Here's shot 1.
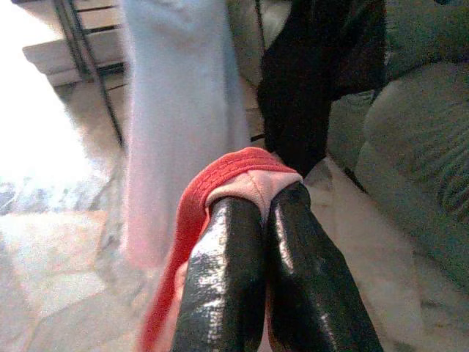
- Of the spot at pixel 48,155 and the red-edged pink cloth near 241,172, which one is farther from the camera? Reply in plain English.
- The spot at pixel 48,155 is farther.
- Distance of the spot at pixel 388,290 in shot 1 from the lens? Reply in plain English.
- Looks like 79.2 cm.
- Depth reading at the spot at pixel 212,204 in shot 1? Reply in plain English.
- Estimated at 7.8 cm.
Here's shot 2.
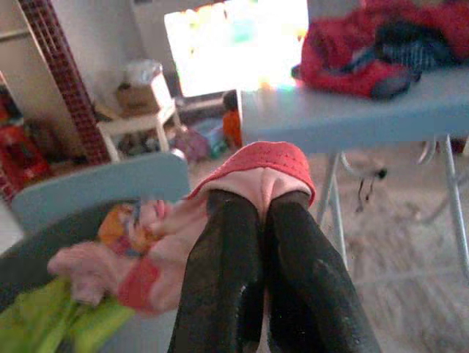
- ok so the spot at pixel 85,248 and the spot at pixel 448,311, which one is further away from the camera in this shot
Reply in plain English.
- Farther: the spot at pixel 448,311
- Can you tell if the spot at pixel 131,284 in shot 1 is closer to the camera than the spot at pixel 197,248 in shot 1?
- nope
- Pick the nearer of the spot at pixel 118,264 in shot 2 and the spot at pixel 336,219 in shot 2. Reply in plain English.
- The spot at pixel 118,264 in shot 2 is the nearer one.
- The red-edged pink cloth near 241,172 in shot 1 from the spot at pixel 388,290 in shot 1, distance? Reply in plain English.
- 87.4 cm
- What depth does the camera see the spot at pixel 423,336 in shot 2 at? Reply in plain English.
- It's about 80.3 cm away.
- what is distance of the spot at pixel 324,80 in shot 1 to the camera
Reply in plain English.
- About 48.4 cm from the camera.
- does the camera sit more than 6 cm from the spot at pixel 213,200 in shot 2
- yep
